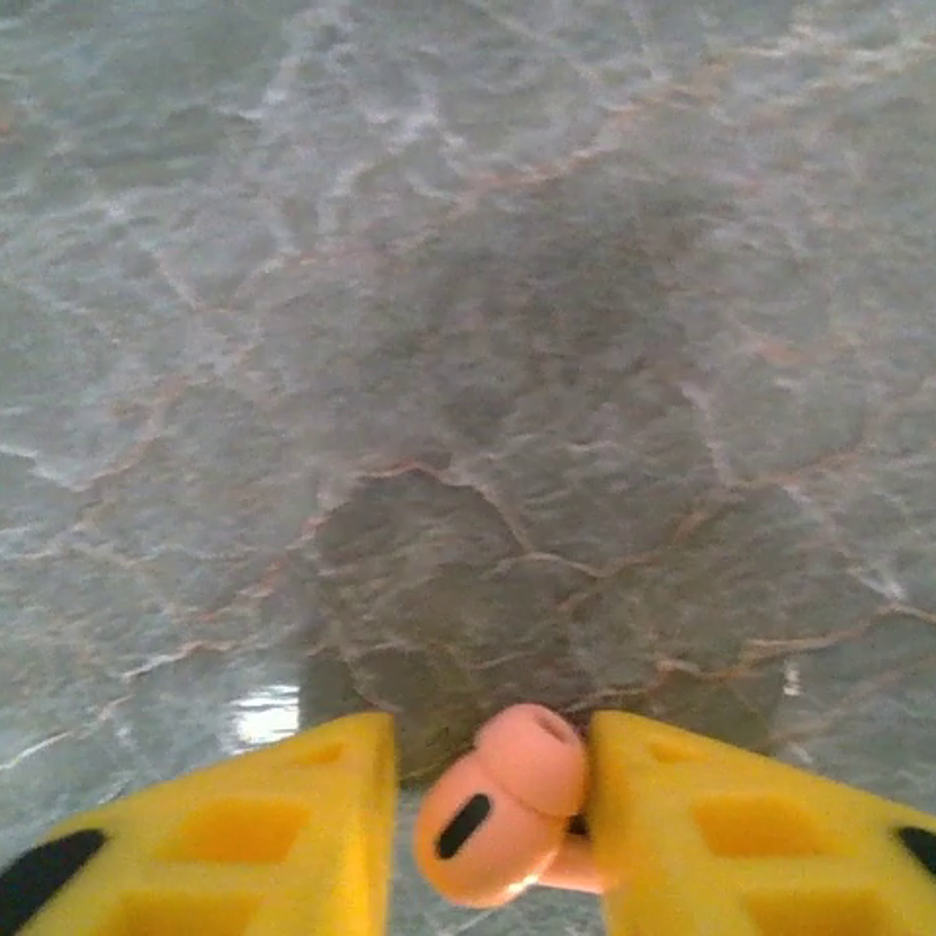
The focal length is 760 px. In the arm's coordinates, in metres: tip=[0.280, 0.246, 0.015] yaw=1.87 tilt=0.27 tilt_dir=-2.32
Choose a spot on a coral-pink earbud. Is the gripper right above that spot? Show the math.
Coral-pink earbud: at (494, 837)
Spot straight below the gripper: (498, 748)
Gap right in the image ≈ 0.001 m
Gap up in the image ≈ -0.004 m
Image right, in the arm's axes = (cos(yaw), sin(yaw)) = (cos(1.87), sin(1.87)) = (-0.295, 0.956)
Image up, in the arm's axes = (-sin(yaw), cos(yaw)) = (-0.956, -0.295)
Move = gap right × image right + gap up × image up = 0.001 × (-0.295, 0.956) + (-0.004) × (-0.956, -0.295) = (0.004, 0.002) m
Target = tip + move = (0.280, 0.246) + (0.004, 0.002) = (0.284, 0.248) m
Distance to move = √(0.004² + 0.002²) = 0.004 m
Lined up (within 0.02 m)? 0.004 < 0.02, so yes
